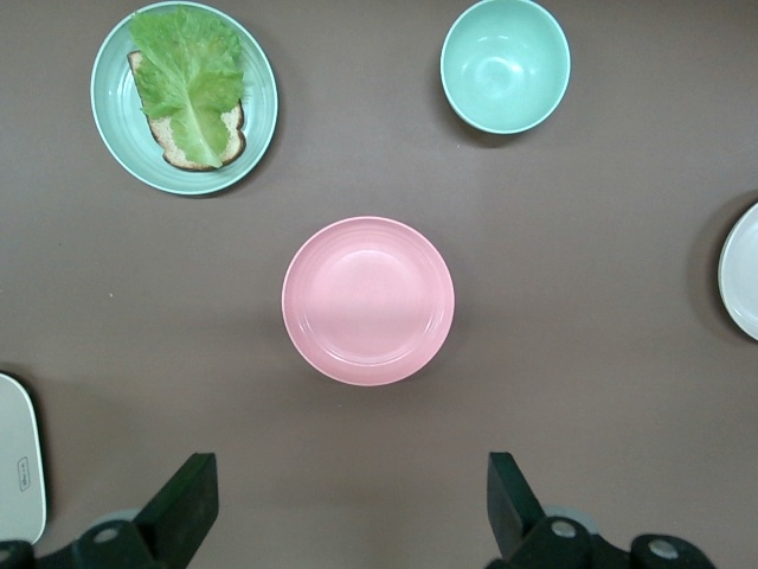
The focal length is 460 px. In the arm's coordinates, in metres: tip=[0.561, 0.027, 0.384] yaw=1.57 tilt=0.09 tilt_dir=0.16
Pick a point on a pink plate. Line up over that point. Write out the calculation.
Pink plate: at (368, 300)
Spot straight below the gripper: (369, 285)
Error right in the image ≈ -0.001 m
Error up in the image ≈ -0.018 m
Image right, in the arm's axes = (cos(yaw), sin(yaw)) = (cos(1.57), sin(1.57)) = (0.001, 1.000)
Image up, in the arm's axes = (-sin(yaw), cos(yaw)) = (-1.000, 0.001)
Move = error right × image right + error up × image up = -0.001 × (0.001, 1.000) + (-0.018) × (-1.000, 0.001) = (0.018, -0.001) m
New position = tip + move = (0.561, 0.027) + (0.018, -0.001) = (0.579, 0.026) m
Distance to move = √(0.018² + (-0.001)²) = 0.018 m
Lined up to begin with (within 0.02 m)? 0.018 < 0.02, so yes
